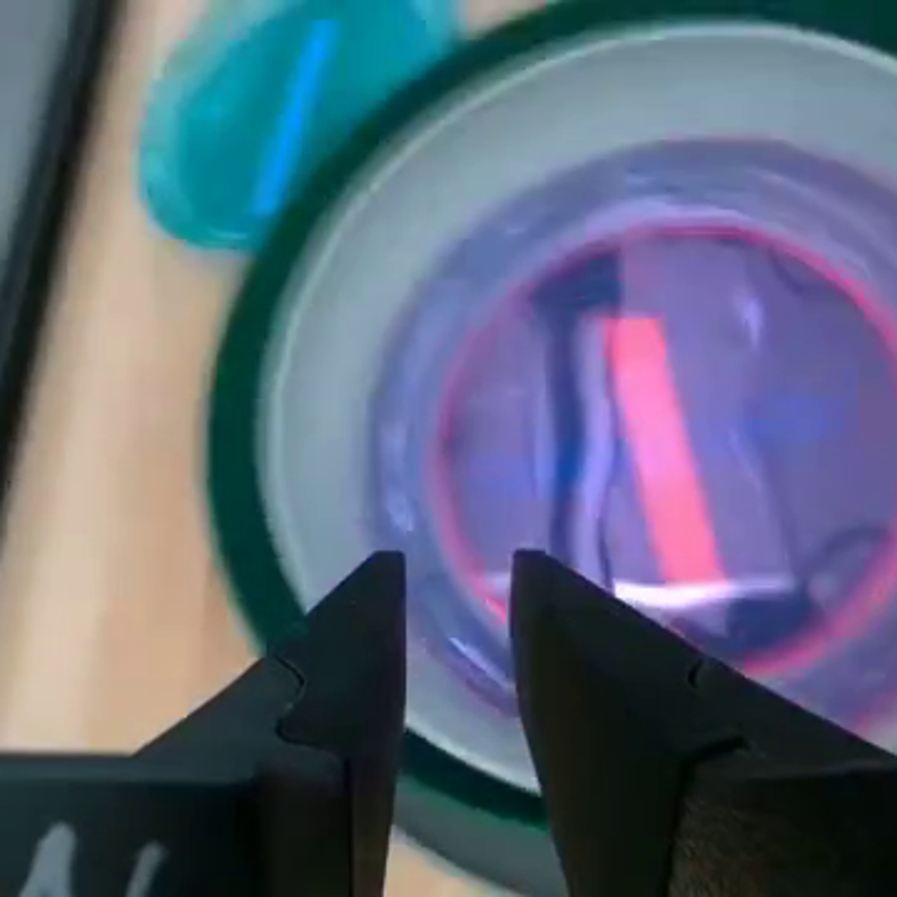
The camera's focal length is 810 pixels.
> how far do I still have to push forward to be even with the dark green plate at (x=242, y=499)
A. 250 mm B. 133 mm
B
> How far does the dark green plate at (x=242, y=499) sit to either side of the jaws?
A. 57 mm right B. 57 mm left
B
